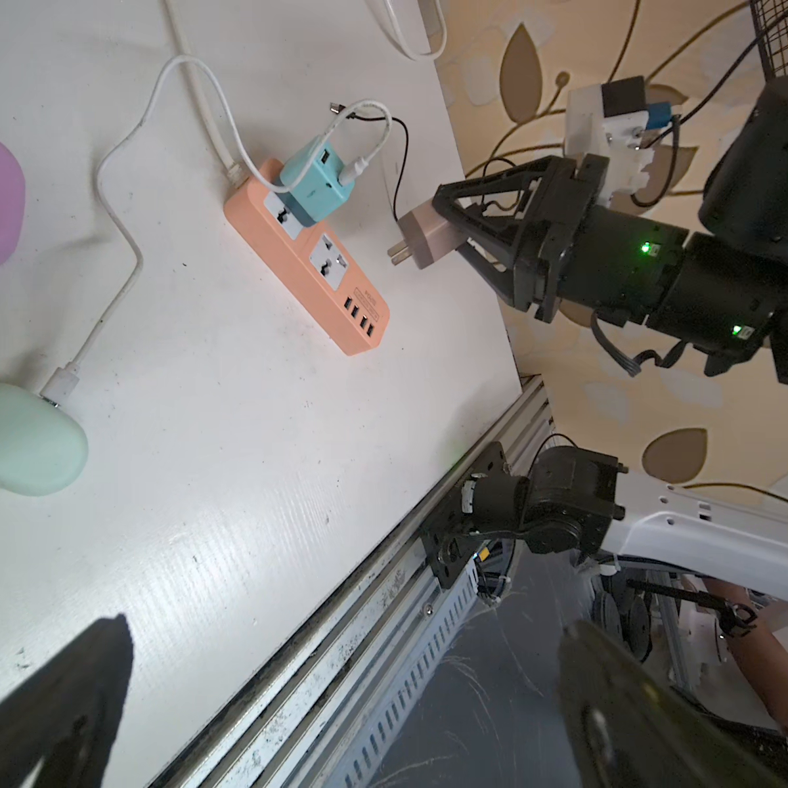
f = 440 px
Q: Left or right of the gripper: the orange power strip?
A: Left
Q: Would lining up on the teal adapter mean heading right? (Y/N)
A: N
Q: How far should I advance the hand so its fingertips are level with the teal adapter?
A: 27 cm
